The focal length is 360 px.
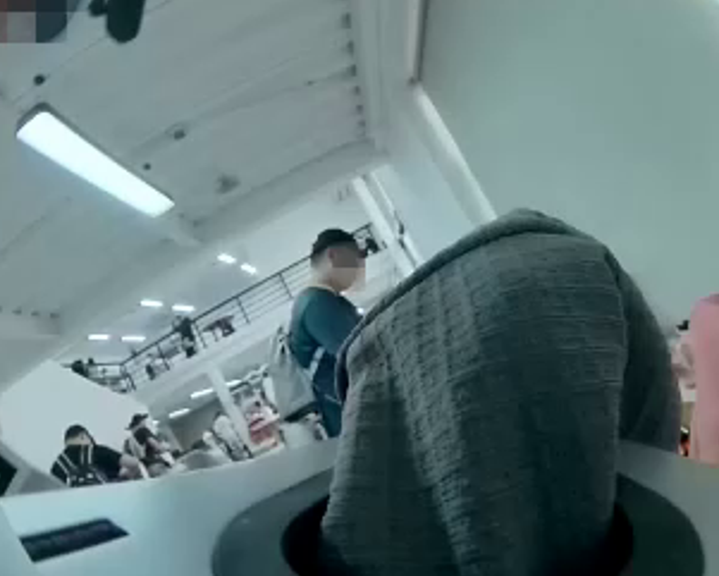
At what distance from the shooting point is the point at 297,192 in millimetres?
3432

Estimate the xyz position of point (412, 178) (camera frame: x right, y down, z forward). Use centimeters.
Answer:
(40.5, -90.0, 286.8)

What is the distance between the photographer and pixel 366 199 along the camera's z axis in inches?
144.48

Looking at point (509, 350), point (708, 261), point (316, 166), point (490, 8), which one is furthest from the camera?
point (316, 166)

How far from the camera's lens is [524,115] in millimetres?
1291

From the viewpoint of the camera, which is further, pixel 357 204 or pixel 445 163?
pixel 357 204

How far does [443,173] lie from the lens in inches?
90.48

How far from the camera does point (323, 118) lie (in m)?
3.007

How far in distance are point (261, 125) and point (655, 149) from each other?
9.227 ft

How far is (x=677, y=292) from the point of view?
933 millimetres

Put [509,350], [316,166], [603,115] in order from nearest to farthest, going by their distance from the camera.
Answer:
[509,350], [603,115], [316,166]

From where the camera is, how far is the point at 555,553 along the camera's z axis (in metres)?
0.061

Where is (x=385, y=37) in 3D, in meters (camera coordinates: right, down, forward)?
(0.081, -1.574, 1.995)

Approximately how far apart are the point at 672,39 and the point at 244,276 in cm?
427.0

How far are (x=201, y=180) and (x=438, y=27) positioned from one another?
2392mm

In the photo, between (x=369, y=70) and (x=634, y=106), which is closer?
(x=634, y=106)

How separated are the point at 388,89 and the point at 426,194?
864mm

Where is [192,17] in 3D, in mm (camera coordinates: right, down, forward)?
(-1075, -1488, 1802)

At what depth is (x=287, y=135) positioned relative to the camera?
305.8 centimetres

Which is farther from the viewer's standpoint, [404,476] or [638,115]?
[638,115]

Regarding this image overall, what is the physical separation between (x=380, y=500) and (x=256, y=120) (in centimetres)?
313.0

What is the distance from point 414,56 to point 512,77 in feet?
3.353

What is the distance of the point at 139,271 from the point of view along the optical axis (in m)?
3.715
